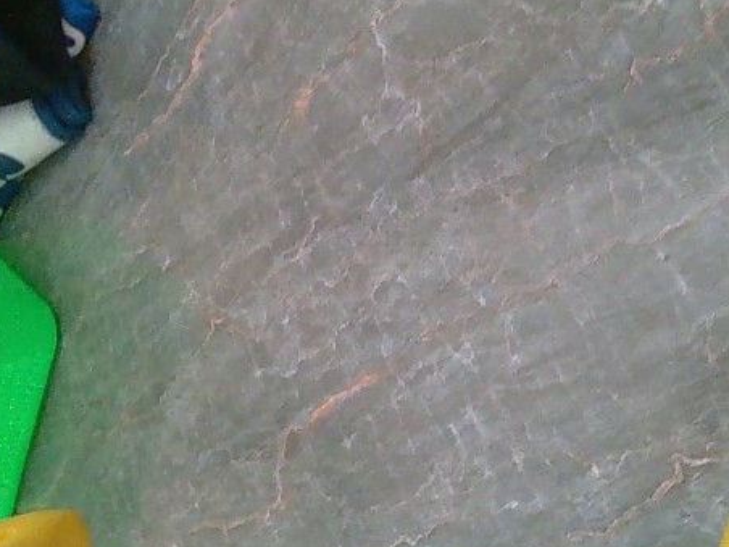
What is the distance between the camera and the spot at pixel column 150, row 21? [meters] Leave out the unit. 0.484
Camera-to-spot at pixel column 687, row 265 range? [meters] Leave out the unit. 0.241
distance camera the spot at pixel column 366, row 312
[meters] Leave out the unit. 0.339
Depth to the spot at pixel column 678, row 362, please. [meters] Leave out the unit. 0.240
